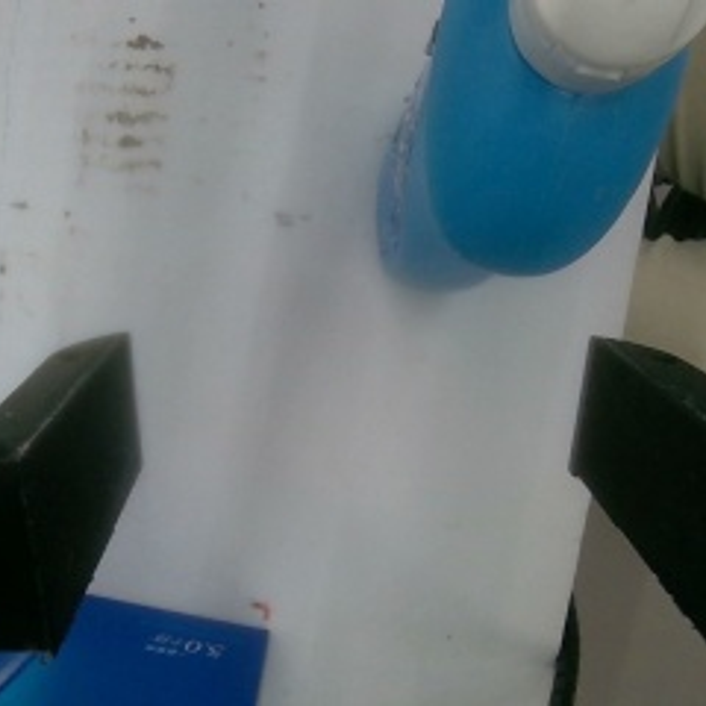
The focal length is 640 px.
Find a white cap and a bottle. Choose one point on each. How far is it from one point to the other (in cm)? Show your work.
White cap: at (595, 42), depth ~ 10.7 cm
Bottle: at (542, 101), depth ~ 12.1 cm
Difference in the image plane ~ 0.5 cm
Depth difference = 12.1 - 10.7 = 1.4 cm
Total distance = sqrt(difference in the image plane**2 + depth difference**2) = sqrt(0.5**2 + 1.4**2) = 1.5 cm
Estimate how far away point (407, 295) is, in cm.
29.7
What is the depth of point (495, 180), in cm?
13.5
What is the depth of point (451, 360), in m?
0.298
